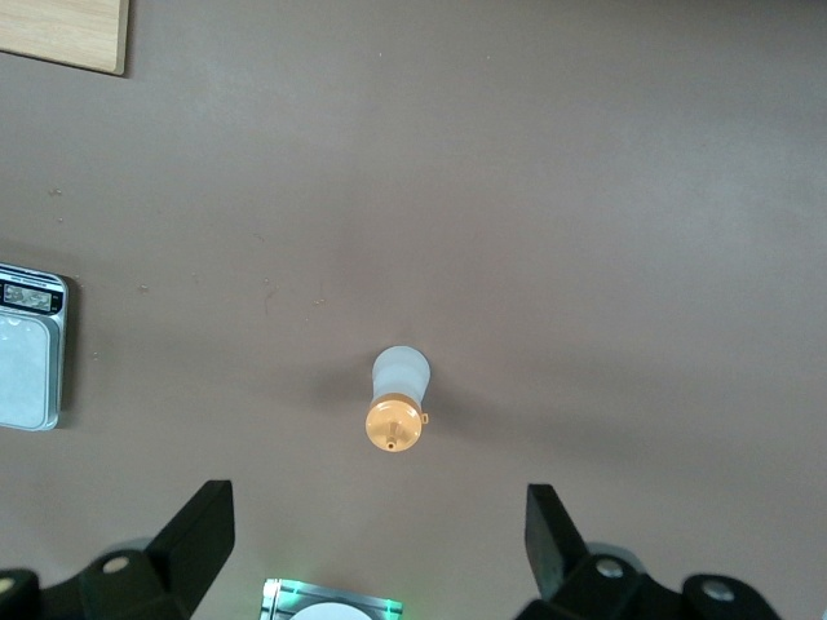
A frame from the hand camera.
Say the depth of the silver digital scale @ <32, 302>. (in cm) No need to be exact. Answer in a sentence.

The silver digital scale @ <32, 302> appears at a camera distance of 59 cm.

